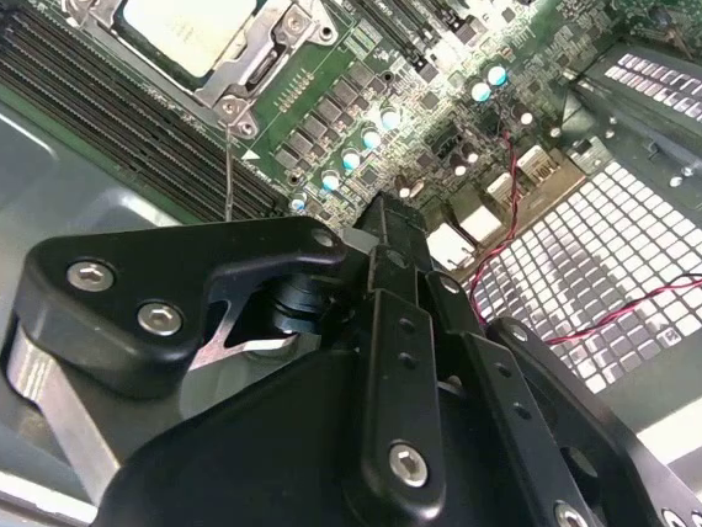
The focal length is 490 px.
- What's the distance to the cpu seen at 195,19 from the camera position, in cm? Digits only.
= 19.3
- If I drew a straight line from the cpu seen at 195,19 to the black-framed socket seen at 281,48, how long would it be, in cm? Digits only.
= 3.6
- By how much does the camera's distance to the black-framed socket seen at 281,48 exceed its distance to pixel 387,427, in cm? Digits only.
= 13.6
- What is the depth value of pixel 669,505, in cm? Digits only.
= 8.3
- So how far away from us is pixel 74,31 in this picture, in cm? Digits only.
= 20.2
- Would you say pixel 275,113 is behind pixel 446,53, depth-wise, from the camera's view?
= yes
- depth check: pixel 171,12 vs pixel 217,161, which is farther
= pixel 217,161
